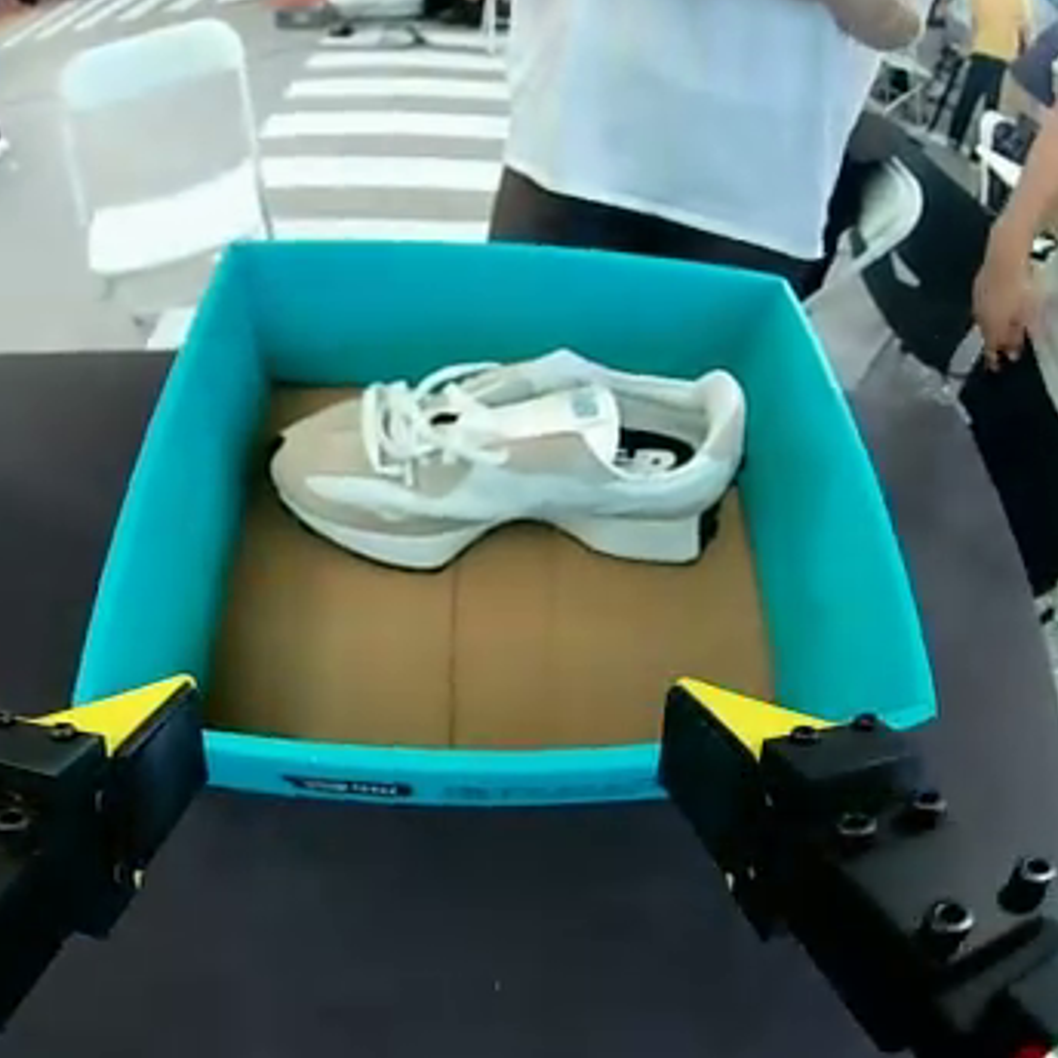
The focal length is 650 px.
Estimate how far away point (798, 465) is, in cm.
36.2
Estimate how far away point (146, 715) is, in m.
0.094
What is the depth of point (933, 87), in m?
3.173
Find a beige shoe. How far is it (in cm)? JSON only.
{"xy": [518, 453], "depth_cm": 33.2}
